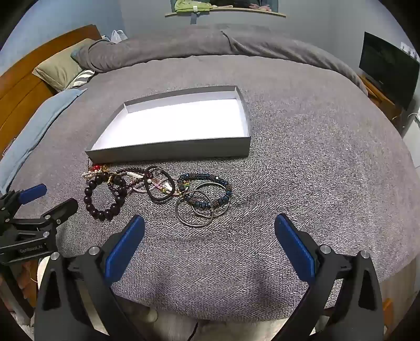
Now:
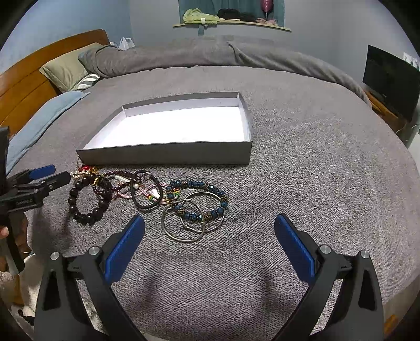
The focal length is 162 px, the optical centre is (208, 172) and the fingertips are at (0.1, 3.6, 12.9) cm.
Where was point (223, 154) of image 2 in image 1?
[226, 149]
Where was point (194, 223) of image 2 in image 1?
[203, 210]
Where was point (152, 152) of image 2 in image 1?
[161, 149]
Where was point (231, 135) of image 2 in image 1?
[231, 129]
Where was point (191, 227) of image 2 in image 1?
[202, 213]
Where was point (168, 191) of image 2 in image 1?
[179, 183]
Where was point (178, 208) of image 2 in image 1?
[190, 198]
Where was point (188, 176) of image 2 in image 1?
[196, 169]
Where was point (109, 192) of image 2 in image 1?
[124, 188]
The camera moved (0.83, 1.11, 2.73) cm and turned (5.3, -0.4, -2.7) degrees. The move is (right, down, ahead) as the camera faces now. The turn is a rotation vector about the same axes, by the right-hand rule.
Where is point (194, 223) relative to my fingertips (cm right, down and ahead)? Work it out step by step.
Same point in image 1: (203, 210)
Lens distortion: small
Corrected for the turn = (203, 210) rotated by (-5.3, 0.4, 2.7) degrees = (202, 226)
Shift in x = 202 - 194 = 8 px, too small to triangulate
Estimated depth ≈ 16.6 cm
Right of the camera ≈ -1.5 cm
Down from the camera ≈ 5.5 cm
From the fingertips = (right, down, depth) - fingertips = (-1.5, 5.5, 16.6) - (0.1, 3.6, 12.9) = (-1.6, 1.9, 3.7) cm
Would closing now pinch that exact spot? no
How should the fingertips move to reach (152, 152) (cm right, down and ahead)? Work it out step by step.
Same point in image 1: (161, 149)
Lens distortion: too large to triangulate
Estimated depth ≈ 20.3 cm
Right of the camera ≈ -7.3 cm
Down from the camera ≈ -2.7 cm
From the fingertips = (right, down, depth) - fingertips = (-7.3, -2.7, 20.3) - (0.1, 3.6, 12.9) = (-7.4, -6.3, 7.4) cm
Would closing now pinch that exact spot? no
